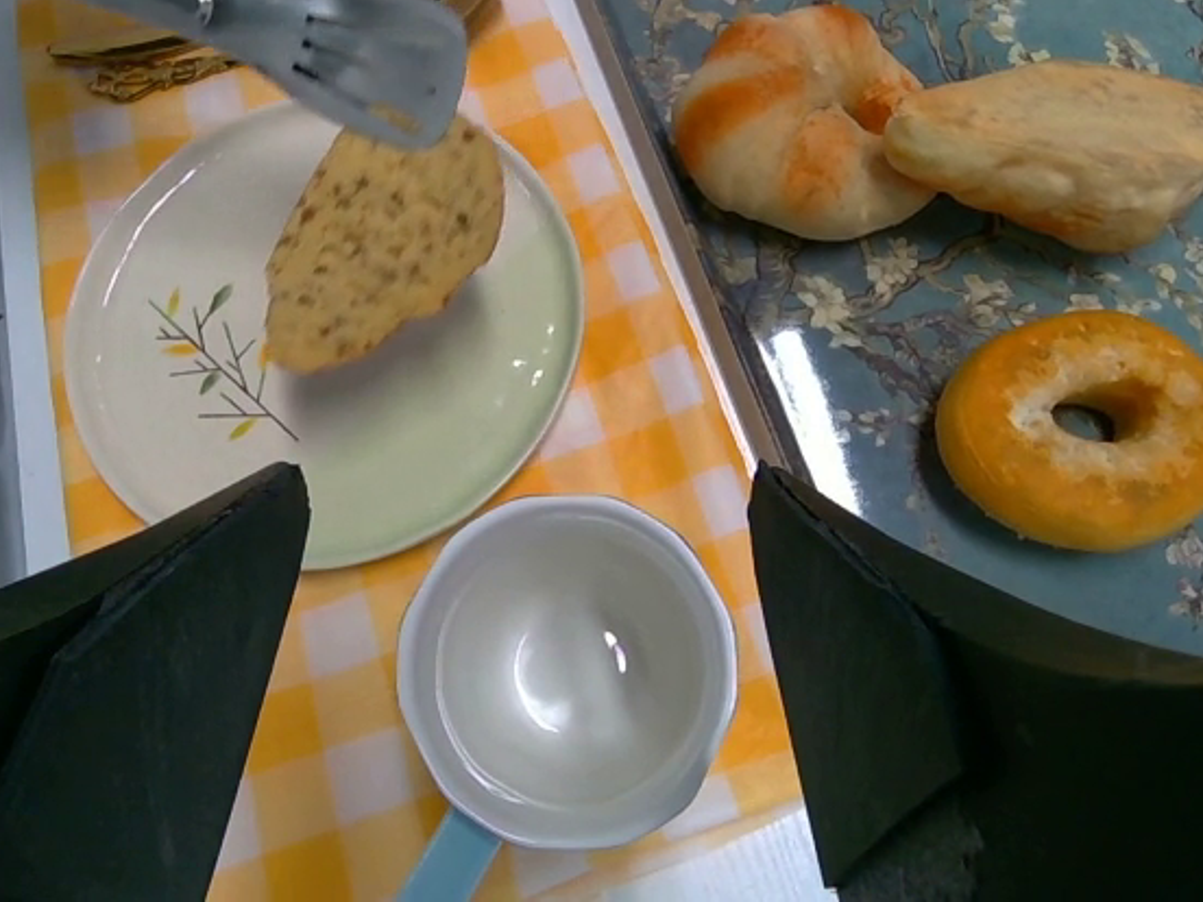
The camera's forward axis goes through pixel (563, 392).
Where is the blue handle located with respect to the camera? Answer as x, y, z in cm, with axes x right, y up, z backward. -2.5, -11.1, -20.2
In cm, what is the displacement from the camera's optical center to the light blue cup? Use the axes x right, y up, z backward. 0.2, -7.3, -24.8
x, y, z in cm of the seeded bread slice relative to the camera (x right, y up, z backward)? -5.9, 5.7, -29.6
